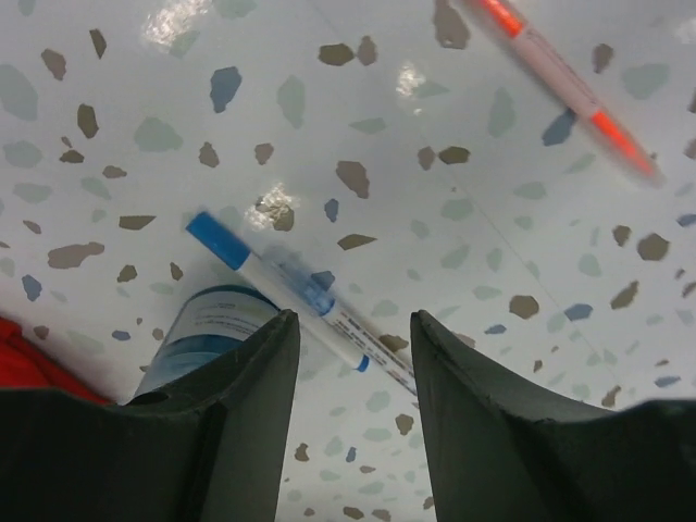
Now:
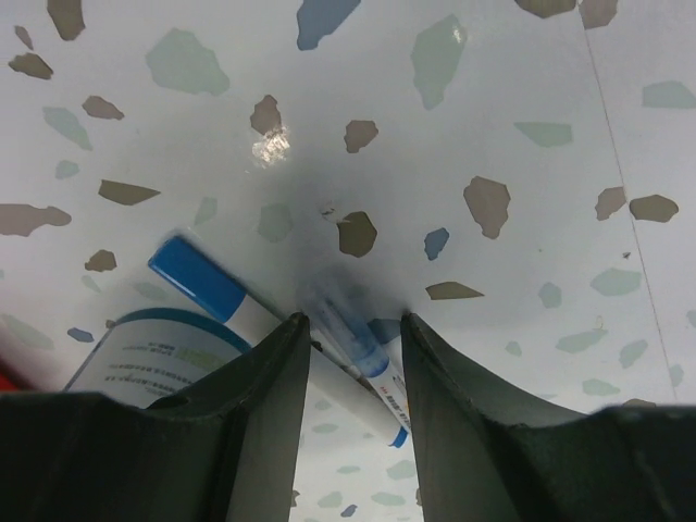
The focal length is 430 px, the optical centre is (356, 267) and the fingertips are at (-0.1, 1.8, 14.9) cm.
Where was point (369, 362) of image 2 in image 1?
[318, 303]
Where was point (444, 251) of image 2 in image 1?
[339, 214]
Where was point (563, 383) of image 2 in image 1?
[461, 295]
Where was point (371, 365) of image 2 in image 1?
[320, 305]
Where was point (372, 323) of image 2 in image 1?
[313, 276]
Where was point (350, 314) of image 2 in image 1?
[297, 273]
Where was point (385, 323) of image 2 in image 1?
[321, 275]
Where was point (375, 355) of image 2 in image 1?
[322, 296]
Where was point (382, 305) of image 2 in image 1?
[314, 261]
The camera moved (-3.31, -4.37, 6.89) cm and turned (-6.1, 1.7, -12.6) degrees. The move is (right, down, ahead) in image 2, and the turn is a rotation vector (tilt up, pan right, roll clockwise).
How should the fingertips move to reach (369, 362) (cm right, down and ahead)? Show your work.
Match in image 1: (318, 303)
Lens distortion: small
Corrected for the turn = (318, 303) rotated by (6.1, -1.7, 12.6) degrees = (303, 247)
Disparity in y = 247 - 362 = -115 px
Pixels from centre = 247 - 267 = -20 px
Depth = (focal length * move down - pixels from centre * move ahead) / disparity = (430 * (-4.37) - (-20) * 6.89) / (-115) = (-1879.1 - (-137.8)) / (-115) = -1741.3 / (-115) = 15.1 cm
Right of the camera = (x - centre x) * depth / focal length = (369 - 356) * 15.1 / 430 = 0.5 cm
Down from the camera = (y - centre y) * depth / focal length = (362 - 267) * 15.1 / 430 = 3.3 cm
Offset = (right, down, depth) - fingertips = (0.5, 3.3, 15.1) - (-0.1, 1.8, 14.9) = (0.6, 1.5, 0.2) cm
Between the fingers? maybe
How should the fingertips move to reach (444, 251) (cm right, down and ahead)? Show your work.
Match in image 1: (339, 214)
Lens distortion: small
Corrected for the turn = (339, 214) rotated by (6.1, -1.7, 12.6) degrees = (343, 163)
Disparity in x = 343 - 444 = -101 px
Pixels from centre = 343 - 356 = -13 px
Depth = (focal length * move right - pixels from centre * move ahead) / disparity = (430 * (-3.31) - (-13) * 6.89) / (-101) = (-1423.3 - (-89.57)) / (-101) = -1333.73 / (-101) = 13.2 cm
Right of the camera = (x - centre x) * depth / focal length = (444 - 356) * 13.2 / 430 = 2.7 cm
Down from the camera = (y - centre y) * depth / focal length = (251 - 267) * 13.2 / 430 = -0.5 cm
Offset = (right, down, depth) - fingertips = (2.7, -0.5, 13.2) - (-0.1, 1.8, 14.9) = (2.8, -2.3, -1.7) cm
Between the fingers? no
